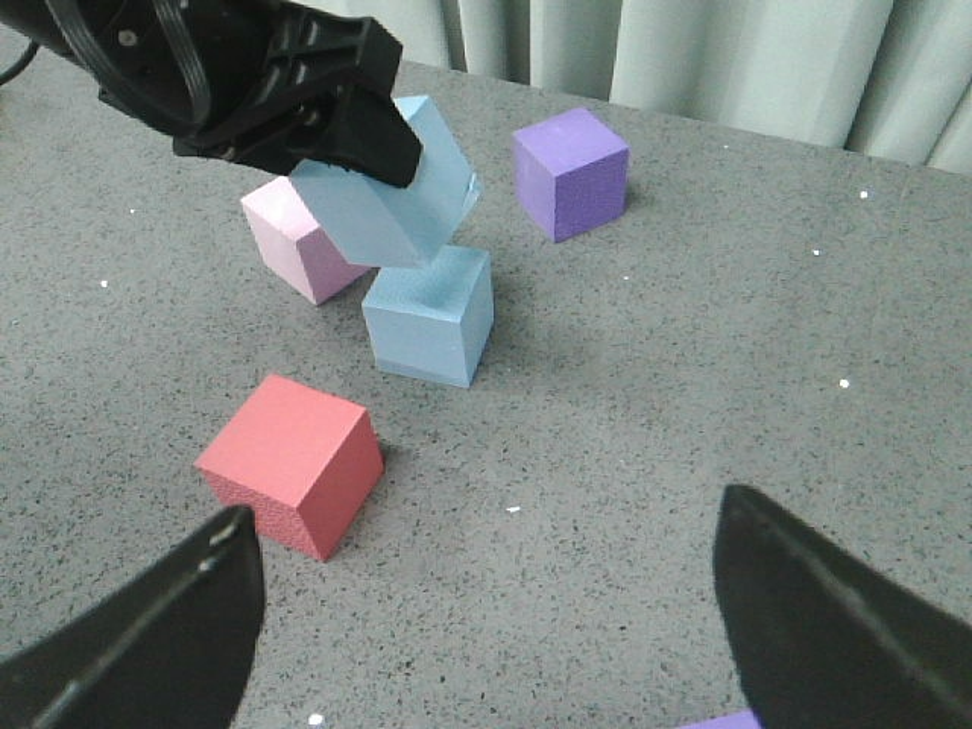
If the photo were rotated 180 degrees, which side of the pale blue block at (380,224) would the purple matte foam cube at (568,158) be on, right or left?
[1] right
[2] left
2

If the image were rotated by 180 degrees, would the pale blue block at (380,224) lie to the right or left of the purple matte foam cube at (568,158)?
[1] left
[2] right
2

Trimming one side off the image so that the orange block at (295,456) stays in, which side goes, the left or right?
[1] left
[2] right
2

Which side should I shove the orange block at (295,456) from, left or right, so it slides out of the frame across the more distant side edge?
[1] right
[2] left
2

